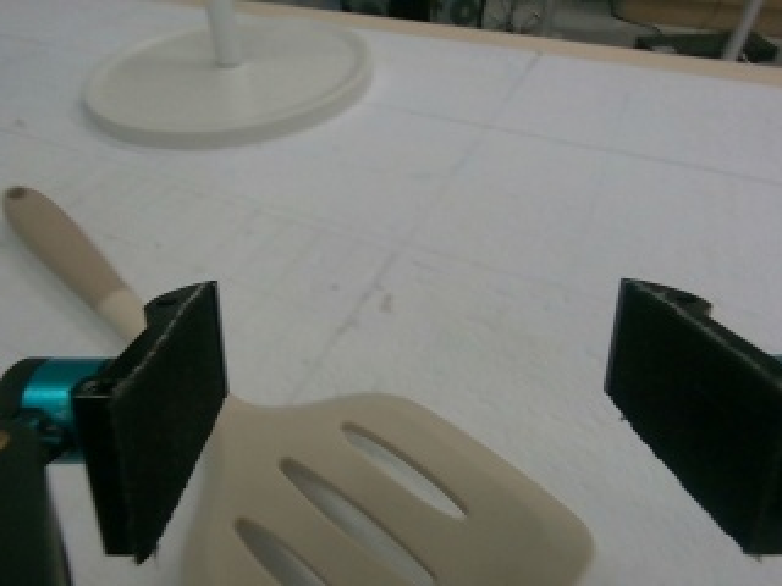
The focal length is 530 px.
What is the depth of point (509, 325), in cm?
21.1
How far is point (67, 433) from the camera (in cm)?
7.1
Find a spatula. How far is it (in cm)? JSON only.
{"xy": [314, 518], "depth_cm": 14.7}
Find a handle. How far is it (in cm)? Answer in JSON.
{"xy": [42, 225], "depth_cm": 25.8}
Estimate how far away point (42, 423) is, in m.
0.070
